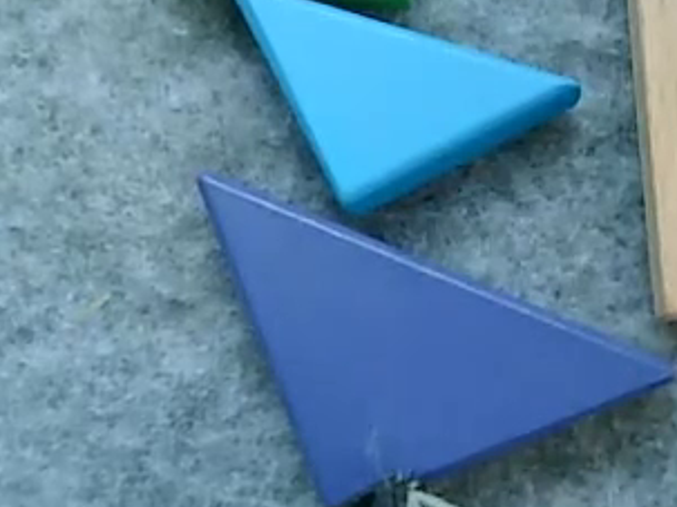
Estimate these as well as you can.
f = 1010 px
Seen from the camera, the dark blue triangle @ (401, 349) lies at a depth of 12.3 cm.
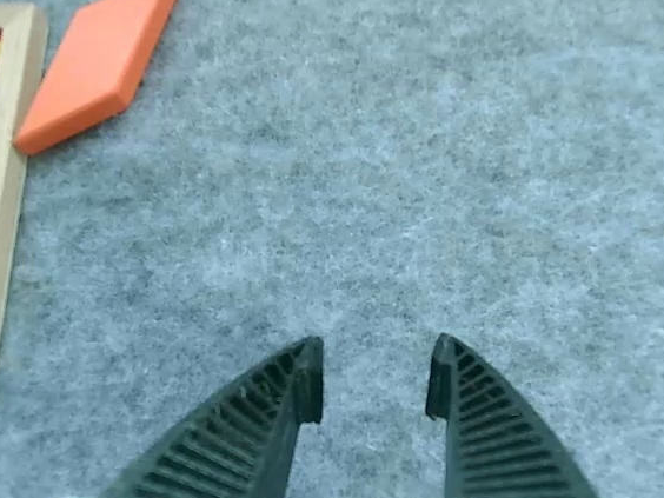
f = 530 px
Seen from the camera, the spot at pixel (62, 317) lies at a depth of 15.7 cm.
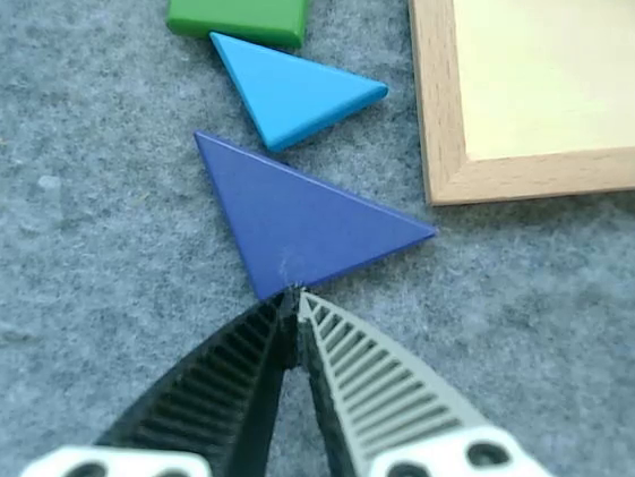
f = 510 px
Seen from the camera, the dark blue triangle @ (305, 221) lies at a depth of 12.4 cm.
